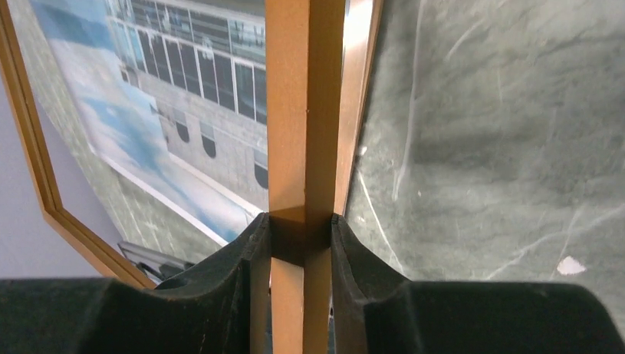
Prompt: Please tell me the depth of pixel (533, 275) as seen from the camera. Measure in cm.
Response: approx. 15.1 centimetres

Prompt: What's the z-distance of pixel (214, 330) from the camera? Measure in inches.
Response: approx. 2.3 inches

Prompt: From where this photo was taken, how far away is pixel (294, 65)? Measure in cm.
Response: approx. 11.0 centimetres

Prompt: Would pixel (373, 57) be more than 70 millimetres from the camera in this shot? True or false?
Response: true

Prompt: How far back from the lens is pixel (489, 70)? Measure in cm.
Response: approx. 12.4 centimetres

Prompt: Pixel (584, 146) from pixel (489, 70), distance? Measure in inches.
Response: approx. 1.7 inches

